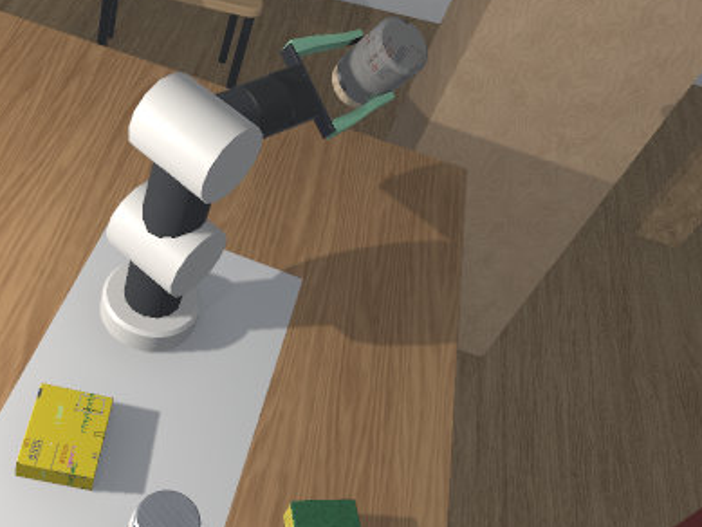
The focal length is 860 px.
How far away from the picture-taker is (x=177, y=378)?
929 mm

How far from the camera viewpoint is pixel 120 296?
3.054ft

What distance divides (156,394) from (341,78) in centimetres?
45.7

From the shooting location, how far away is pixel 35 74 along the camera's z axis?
1173 millimetres

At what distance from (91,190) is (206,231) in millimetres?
293

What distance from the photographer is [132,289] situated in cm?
90.8

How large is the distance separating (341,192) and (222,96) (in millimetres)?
327

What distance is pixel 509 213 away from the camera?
6.574 ft

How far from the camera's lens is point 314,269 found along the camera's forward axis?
1.103 metres

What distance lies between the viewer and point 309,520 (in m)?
0.835

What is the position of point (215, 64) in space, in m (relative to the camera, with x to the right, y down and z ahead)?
(-0.453, -0.667, 2.854)

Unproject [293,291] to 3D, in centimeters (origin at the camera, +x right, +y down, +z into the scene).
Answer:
(-7.2, 3.5, 106.7)

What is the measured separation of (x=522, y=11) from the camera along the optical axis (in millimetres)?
1653

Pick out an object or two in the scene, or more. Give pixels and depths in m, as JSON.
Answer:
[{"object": "box", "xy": [64, 437], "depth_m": 0.809}, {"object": "jar", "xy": [379, 62], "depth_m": 1.022}]
